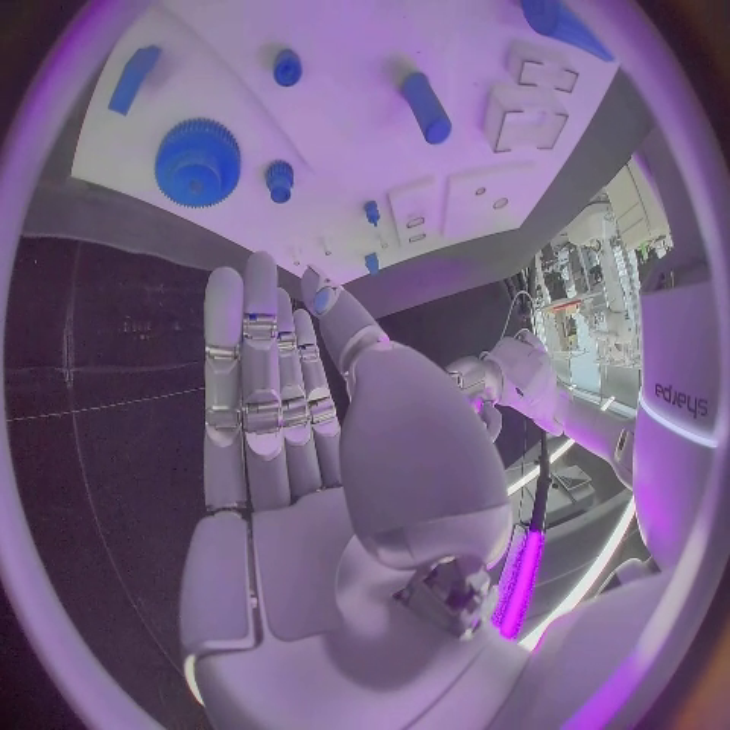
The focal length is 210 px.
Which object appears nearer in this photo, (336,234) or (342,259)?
(336,234)

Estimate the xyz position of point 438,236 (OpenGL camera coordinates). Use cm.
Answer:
(12.5, 15.8, -27.8)

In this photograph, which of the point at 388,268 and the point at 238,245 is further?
the point at 388,268

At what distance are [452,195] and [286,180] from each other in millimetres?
178

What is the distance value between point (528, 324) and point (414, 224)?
2.295ft

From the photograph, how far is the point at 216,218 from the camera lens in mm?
149

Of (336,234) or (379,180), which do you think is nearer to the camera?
(379,180)

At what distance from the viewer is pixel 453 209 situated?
0.697ft

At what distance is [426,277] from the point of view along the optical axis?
1.492 feet

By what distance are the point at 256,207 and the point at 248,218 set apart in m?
0.015

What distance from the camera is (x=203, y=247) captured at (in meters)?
0.174

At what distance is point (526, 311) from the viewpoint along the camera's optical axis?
1.994ft

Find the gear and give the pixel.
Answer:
(198, 160)

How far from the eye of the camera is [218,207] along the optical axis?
0.454 feet

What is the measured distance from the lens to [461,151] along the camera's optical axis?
0.450ft

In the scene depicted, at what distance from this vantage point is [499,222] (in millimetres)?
248

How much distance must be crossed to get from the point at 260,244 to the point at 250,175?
90mm

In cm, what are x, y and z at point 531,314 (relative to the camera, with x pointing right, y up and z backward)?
(65.4, 15.2, -59.9)
